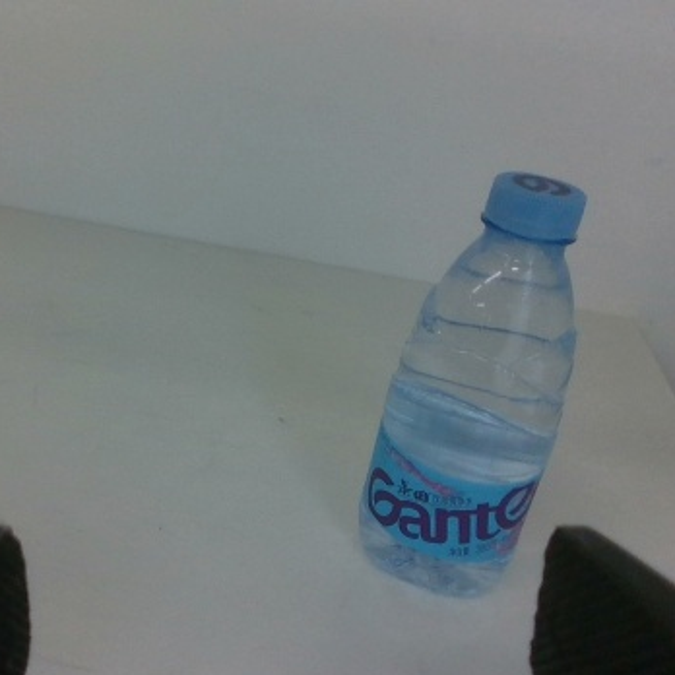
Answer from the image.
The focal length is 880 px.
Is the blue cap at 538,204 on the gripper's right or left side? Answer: Right
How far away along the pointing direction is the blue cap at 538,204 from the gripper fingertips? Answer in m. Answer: 0.187 m
